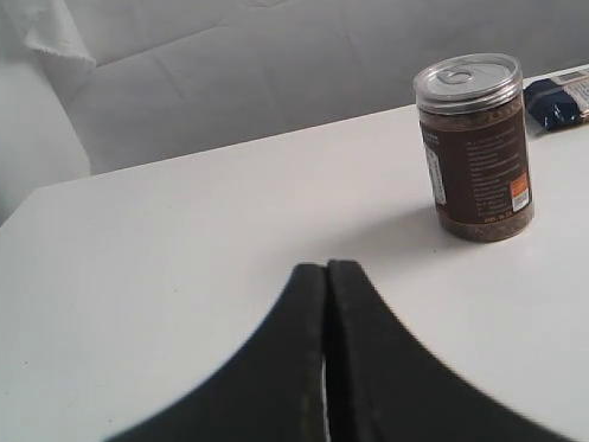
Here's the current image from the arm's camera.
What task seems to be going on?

The gripper may be about to pick up a jar from the white table.

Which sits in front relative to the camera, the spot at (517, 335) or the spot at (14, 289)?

The spot at (517, 335)

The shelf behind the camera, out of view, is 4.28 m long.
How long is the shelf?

4.28 m

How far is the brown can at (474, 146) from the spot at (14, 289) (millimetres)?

Around 422 mm

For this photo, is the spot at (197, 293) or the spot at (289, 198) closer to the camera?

The spot at (197, 293)

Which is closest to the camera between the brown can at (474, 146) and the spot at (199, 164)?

The brown can at (474, 146)

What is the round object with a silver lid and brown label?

Jar

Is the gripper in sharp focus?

No, the dark gripper at the bottom looks blurry.

